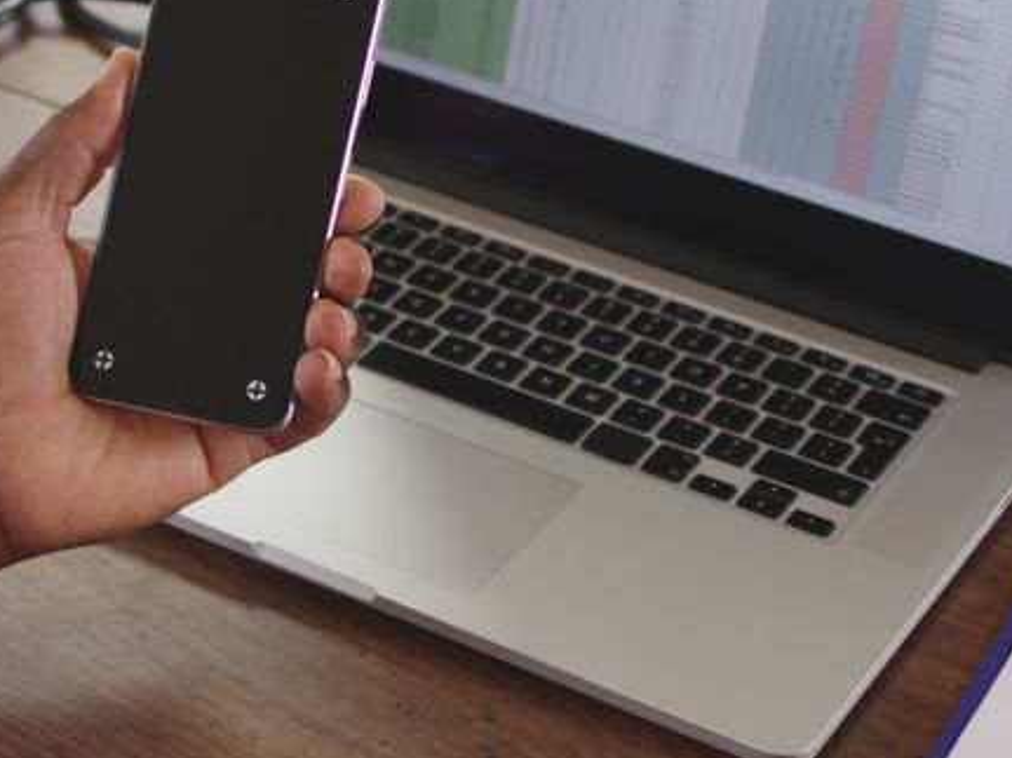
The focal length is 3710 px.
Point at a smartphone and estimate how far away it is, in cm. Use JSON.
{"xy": [228, 181], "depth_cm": 126.0}
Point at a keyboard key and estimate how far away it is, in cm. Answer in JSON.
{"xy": [480, 393], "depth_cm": 133.5}
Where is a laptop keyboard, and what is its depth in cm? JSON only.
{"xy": [635, 374], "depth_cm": 134.6}
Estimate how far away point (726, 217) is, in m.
1.394
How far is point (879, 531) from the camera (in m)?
1.272
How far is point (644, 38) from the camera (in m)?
1.396
